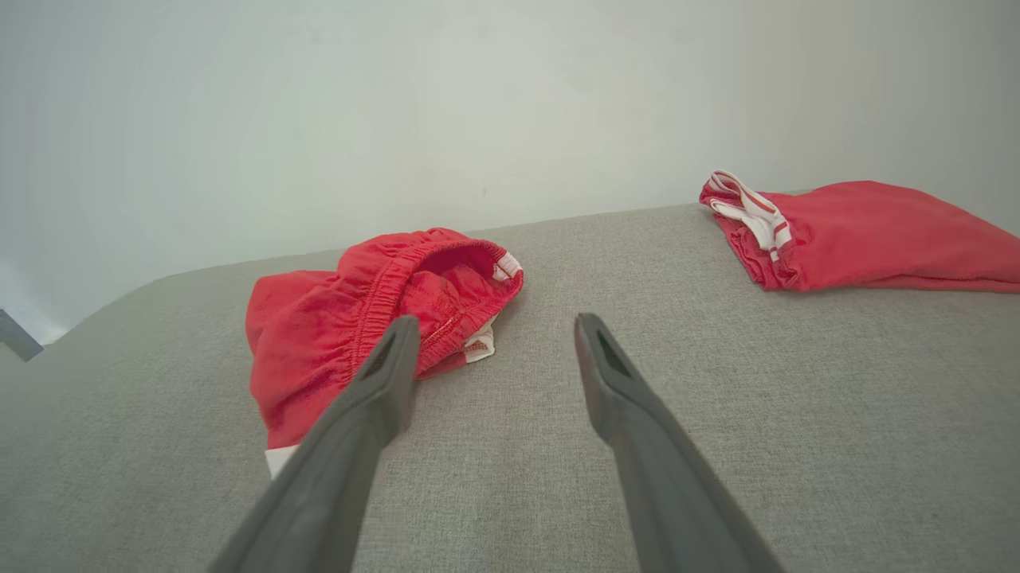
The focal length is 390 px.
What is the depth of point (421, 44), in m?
0.505
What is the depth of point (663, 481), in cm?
6.7
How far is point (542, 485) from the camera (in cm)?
19.6
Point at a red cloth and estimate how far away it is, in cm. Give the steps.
Position in the image: (444, 277)
Edge pixels: (252, 370), (522, 274)
Size in the image = √((522 − 252)² + (370 − 274)²) = 287 px
Real size ≈ 18.8 cm
Distance from the camera = focal length × real size ÷ size in the image = 390 × 18.8 ÷ 287 = 25.5 cm
